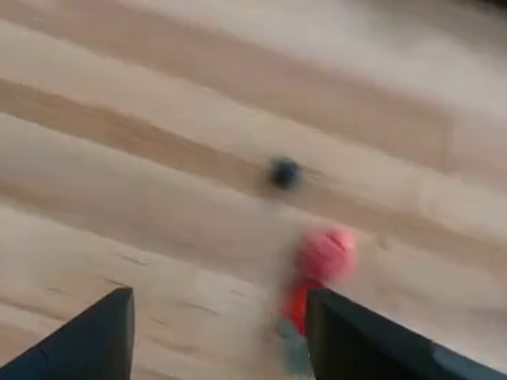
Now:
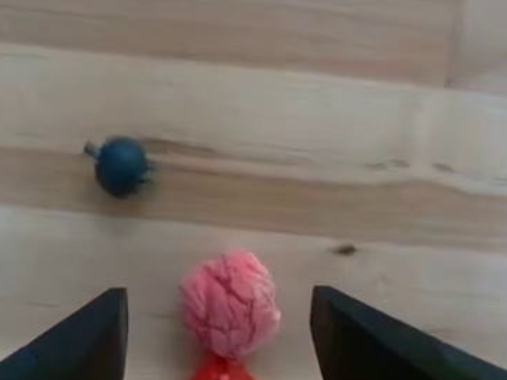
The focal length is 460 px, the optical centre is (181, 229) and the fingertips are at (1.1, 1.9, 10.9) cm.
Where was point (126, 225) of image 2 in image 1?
[275, 206]
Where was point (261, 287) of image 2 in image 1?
[348, 251]
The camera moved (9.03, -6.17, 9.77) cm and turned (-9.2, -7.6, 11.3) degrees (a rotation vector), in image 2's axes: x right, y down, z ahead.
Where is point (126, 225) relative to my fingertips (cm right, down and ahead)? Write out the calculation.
In image 1: (275, 206)
Lens distortion: small
Without the rotation = (275, 206) rotated by (9.2, 7.6, -11.3) degrees = (329, 103)
Disparity in x = 329 − 126 = 203 px
Pixels from centre = 329 − 181 = 148 px
Depth = (focal length × move right − pixels from centre × move ahead) / disparity = (460 × 9.03 − 148 × 9.77) / 203 = (4153.8 − 1445.96) / 203 = 2707.84 / 203 = 13.3 cm
Right of the camera = (x − centre x) × depth / focal length = (126 − 181) × 13.3 / 460 = -1.6 cm
Down from the camera = (y − centre y) × depth / focal length = (225 − 229) × 13.3 / 460 = -0.1 cm
From the fingertips = (right, down, depth) − fingertips = (-1.6, -0.1, 13.3) − (1.1, 1.9, 10.9) = (-2.7, -2.0, 2.4) cm
If I closed now, would that point be between the fingertips? no
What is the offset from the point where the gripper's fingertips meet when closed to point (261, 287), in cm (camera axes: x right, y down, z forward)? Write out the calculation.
In image 1: (348, 251)
Lens distortion: small
Without the rotation = (348, 251) rotated by (9.2, 7.6, -11.3) degrees = (417, 134)
Disparity in x = 417 − 261 = 156 px
Pixels from centre = 417 − 181 = 236 px
Depth = (focal length × move right − pixels from centre × move ahead) / disparity = (460 × 9.03 − 236 × 9.77) / 156 = (4153.8 − 2305.72) / 156 = 1848.08 / 156 = 11.8 cm
Right of the camera = (x − centre x) × depth / focal length = (261 − 181) × 11.8 / 460 = 2.1 cm
Down from the camera = (y − centre y) × depth / focal length = (287 − 229) × 11.8 / 460 = 1.5 cm
From the fingertips = (right, down, depth) − fingertips = (2.1, 1.5, 11.8) − (1.1, 1.9, 10.9) = (1.0, -0.4, 0.9) cm
If I closed now, would that point be between the fingertips? maybe
